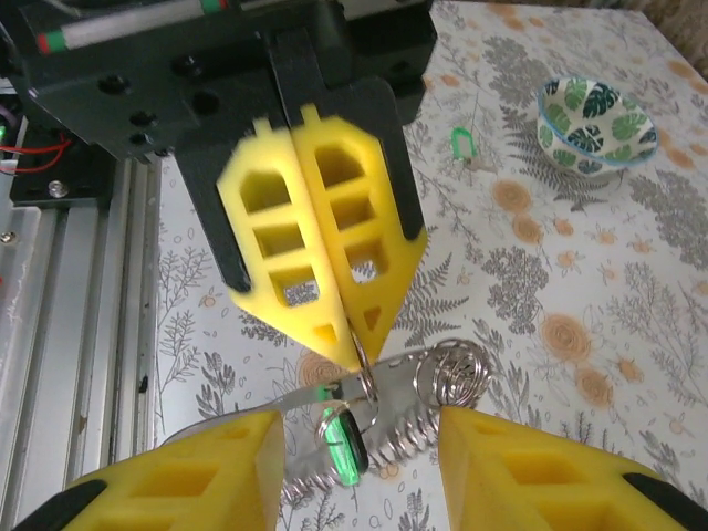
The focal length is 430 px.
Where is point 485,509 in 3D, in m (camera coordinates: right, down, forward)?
(0.019, 0.036, 0.064)

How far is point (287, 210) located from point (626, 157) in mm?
443

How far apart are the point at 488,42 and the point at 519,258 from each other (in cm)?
33.9

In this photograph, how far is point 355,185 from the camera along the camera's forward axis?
10.3cm

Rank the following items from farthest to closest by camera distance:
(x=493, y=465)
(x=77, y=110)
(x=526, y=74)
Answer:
1. (x=526, y=74)
2. (x=77, y=110)
3. (x=493, y=465)

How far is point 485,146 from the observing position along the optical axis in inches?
17.84

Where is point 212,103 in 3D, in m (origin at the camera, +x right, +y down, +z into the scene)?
(-0.035, -0.039, 0.103)

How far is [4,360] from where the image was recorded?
0.275m

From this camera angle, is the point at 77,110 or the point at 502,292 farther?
the point at 502,292

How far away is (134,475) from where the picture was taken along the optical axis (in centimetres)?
6.6

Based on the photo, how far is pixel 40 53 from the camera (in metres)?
0.092

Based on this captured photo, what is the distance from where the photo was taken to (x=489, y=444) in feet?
0.237

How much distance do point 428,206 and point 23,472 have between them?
0.346m

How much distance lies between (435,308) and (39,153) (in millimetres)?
348

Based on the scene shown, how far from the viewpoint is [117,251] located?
0.329 metres

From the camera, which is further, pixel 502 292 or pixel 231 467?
pixel 502 292

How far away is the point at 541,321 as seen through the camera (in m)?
0.351

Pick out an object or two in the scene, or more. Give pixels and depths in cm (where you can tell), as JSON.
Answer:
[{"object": "loose green key", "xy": [461, 141], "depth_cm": 45.0}, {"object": "green-headed key", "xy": [349, 445]}]
